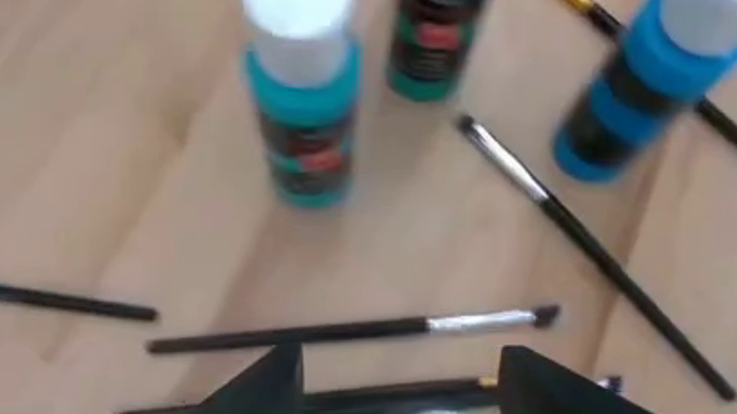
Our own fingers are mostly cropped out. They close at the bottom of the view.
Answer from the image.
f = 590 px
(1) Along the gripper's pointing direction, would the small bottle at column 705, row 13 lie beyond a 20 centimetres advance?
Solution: no
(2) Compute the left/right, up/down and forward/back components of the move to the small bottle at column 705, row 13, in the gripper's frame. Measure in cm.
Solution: It's 8.4 centimetres to the right, 7.2 centimetres up and 7.9 centimetres forward.
